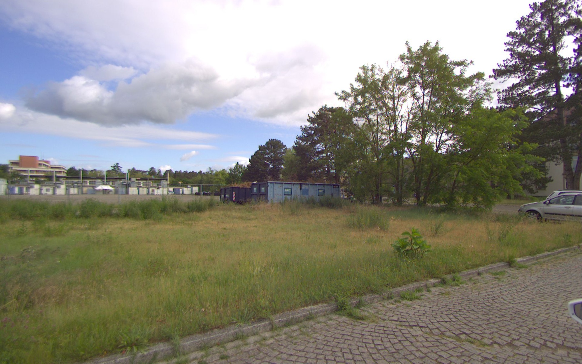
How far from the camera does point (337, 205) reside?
19.4 metres

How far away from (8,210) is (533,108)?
3961 centimetres

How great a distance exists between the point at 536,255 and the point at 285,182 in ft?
49.5

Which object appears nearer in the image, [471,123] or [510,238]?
[510,238]

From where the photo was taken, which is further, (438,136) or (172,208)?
(438,136)

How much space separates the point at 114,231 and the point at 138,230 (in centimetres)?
110

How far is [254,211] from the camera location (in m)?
15.8

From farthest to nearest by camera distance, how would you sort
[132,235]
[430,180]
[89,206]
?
[430,180]
[89,206]
[132,235]

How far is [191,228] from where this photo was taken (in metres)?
10.5

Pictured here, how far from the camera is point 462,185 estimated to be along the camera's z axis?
17.0 m

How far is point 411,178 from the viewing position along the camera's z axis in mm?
17722

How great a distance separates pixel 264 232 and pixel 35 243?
6053 mm

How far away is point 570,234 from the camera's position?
30.8ft

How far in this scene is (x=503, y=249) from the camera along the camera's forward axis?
6.87 m

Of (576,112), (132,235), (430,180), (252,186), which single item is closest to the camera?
(132,235)

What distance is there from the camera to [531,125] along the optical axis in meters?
29.0

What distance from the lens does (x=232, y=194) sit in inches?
1034

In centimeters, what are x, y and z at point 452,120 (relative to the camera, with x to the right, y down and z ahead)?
(979, -375, 1834)

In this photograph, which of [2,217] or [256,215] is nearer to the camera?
[2,217]

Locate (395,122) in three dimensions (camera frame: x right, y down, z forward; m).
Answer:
(7.07, -4.11, 20.61)

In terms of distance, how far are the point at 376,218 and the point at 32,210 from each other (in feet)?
45.2

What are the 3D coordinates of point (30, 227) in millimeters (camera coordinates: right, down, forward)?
(-8648, 1359, 9824)

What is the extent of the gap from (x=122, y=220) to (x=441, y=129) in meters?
16.7
